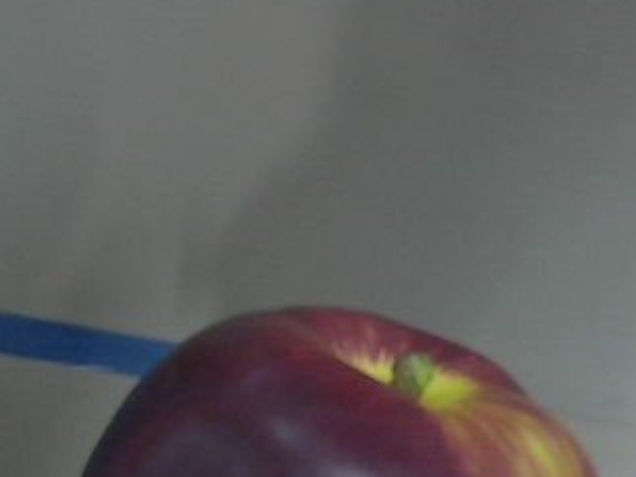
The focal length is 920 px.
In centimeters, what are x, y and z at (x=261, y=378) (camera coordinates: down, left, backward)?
(2.3, 0.9, -15.2)

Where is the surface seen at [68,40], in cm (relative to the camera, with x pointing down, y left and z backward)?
(-4.4, 5.6, -20.1)

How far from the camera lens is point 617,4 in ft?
0.760

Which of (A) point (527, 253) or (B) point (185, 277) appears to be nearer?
(B) point (185, 277)

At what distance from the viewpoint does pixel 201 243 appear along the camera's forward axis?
22.0 cm

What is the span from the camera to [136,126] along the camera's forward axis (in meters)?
0.209

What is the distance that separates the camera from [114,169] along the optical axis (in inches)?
8.29

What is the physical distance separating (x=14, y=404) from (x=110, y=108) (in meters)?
0.075

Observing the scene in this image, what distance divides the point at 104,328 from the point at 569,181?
4.81 inches

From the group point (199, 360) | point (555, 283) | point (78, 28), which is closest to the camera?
point (199, 360)

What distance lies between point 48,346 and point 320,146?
0.081 meters

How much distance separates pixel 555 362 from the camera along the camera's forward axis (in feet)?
0.824

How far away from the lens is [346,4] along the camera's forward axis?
215 mm

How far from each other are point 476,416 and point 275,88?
9.5 centimetres

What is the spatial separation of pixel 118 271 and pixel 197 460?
0.274 ft

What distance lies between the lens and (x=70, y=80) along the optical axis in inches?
8.01

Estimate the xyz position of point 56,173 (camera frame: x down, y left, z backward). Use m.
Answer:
(-0.015, 0.060, -0.208)

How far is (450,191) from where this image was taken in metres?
0.232

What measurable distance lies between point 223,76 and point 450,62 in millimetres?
55

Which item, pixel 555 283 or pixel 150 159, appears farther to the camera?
pixel 555 283

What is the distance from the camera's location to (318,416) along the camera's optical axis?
0.145m

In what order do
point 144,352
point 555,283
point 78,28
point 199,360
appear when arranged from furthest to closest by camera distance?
1. point 555,283
2. point 144,352
3. point 78,28
4. point 199,360
